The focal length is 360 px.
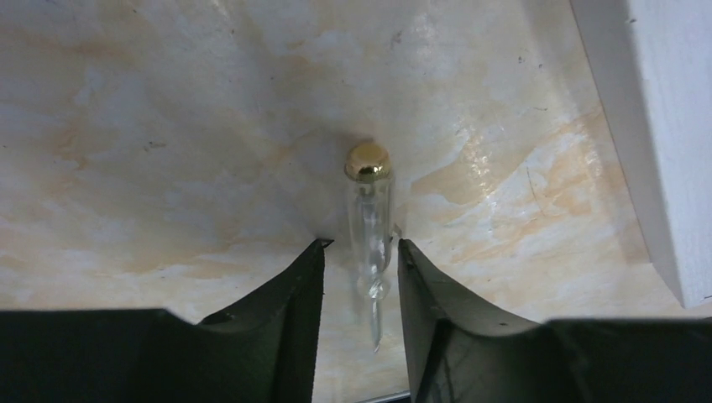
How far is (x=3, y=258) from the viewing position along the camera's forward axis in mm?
138

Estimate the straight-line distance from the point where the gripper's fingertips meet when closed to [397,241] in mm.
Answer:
15

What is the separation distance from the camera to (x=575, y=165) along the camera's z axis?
0.129 meters

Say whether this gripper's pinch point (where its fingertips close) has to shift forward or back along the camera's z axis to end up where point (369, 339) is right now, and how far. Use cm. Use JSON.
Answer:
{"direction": "forward", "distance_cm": 8.2}

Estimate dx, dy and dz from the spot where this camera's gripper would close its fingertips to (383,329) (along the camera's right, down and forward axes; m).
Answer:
(0.013, 0.059, 0.073)

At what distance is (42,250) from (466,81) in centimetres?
16.4

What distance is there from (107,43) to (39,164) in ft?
0.169

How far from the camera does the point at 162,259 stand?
14.8 cm

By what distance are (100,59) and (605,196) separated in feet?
0.566

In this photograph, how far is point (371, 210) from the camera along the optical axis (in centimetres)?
12.8

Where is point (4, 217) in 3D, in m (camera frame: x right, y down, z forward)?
(-0.122, 0.006, 0.122)

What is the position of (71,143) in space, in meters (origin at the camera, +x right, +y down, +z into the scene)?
(-0.083, -0.017, 0.103)

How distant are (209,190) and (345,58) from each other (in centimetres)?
6.4

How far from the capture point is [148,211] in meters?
0.127

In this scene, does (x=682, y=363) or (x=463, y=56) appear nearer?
(x=682, y=363)

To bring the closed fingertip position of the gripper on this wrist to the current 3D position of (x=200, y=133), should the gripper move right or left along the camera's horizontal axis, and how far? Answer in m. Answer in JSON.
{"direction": "left", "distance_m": 0.047}

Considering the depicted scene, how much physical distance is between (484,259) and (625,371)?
0.473 feet

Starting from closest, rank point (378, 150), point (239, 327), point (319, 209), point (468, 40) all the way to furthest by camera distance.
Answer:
point (239, 327)
point (468, 40)
point (378, 150)
point (319, 209)

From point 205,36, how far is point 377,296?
14.1 cm

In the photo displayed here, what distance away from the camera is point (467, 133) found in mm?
113

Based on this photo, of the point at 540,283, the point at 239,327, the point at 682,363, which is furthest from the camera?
the point at 540,283

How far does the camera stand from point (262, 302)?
85 millimetres

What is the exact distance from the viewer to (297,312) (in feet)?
0.285

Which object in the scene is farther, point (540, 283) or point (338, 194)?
point (540, 283)

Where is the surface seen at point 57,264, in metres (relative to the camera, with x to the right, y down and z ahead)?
(-0.122, 0.025, 0.144)

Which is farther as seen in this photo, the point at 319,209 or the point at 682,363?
the point at 319,209

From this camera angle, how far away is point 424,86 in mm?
100
